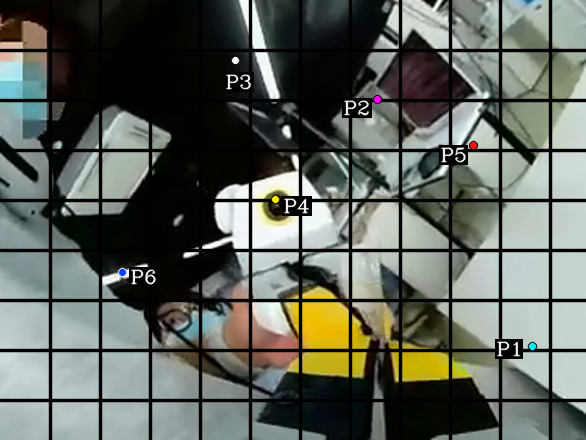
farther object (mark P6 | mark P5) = mark P6
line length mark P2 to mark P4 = 5.53 metres
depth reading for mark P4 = 0.24 metres
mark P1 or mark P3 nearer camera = mark P1
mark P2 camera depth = 5.23 metres
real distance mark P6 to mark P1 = 4.83 metres
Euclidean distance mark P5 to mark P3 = 2.58 metres
